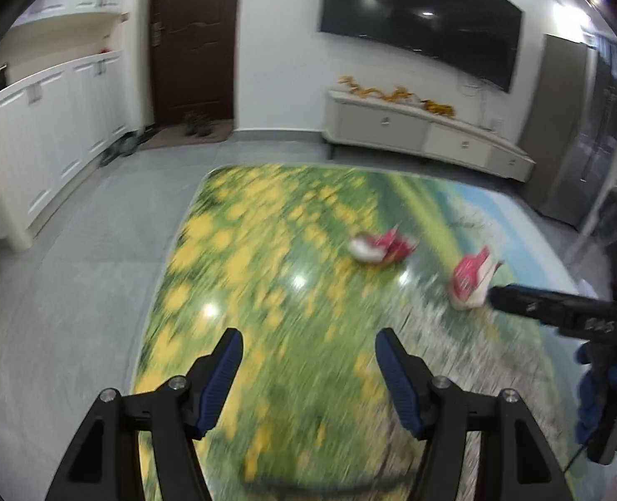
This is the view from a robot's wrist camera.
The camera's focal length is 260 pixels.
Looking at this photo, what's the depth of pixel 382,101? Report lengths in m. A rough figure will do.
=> 1.3
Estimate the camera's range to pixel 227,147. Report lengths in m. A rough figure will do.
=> 1.6
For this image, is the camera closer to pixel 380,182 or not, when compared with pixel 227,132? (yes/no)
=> Yes.
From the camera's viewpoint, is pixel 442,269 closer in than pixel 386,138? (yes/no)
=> Yes.
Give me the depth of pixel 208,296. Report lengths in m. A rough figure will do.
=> 0.2
